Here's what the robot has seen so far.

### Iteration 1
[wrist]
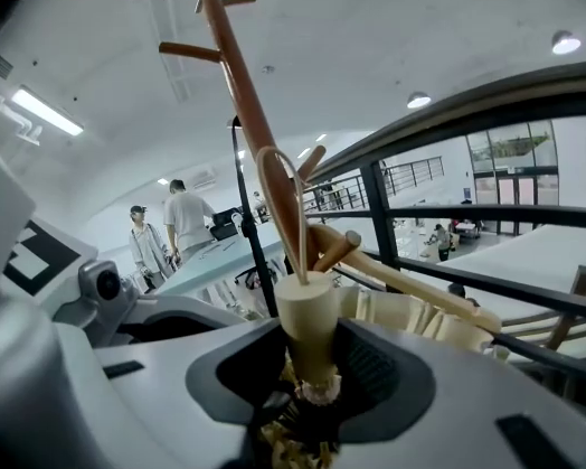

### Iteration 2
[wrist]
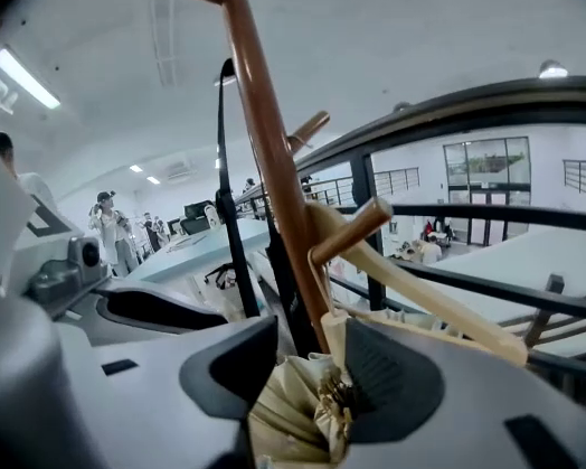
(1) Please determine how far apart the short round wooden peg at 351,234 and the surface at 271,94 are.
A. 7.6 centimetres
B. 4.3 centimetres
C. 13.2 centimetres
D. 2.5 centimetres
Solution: C. 13.2 centimetres
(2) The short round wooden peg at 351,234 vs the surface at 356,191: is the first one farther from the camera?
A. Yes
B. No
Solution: B. No
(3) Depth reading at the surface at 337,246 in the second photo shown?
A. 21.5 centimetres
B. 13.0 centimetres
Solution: B. 13.0 centimetres
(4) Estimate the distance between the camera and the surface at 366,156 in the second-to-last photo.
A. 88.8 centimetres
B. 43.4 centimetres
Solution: B. 43.4 centimetres
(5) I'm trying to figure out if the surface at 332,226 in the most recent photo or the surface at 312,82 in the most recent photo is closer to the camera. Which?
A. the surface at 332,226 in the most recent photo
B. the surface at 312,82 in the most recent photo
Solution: A. the surface at 332,226 in the most recent photo
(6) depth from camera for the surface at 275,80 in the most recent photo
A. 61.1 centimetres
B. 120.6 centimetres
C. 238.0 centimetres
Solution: C. 238.0 centimetres
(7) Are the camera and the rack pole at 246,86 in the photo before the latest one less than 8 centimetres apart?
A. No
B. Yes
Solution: A. No
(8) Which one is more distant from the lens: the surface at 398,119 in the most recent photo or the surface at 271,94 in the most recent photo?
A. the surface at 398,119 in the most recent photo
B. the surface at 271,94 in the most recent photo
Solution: A. the surface at 398,119 in the most recent photo
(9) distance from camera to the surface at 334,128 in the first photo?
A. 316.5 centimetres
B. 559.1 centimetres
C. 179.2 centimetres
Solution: A. 316.5 centimetres
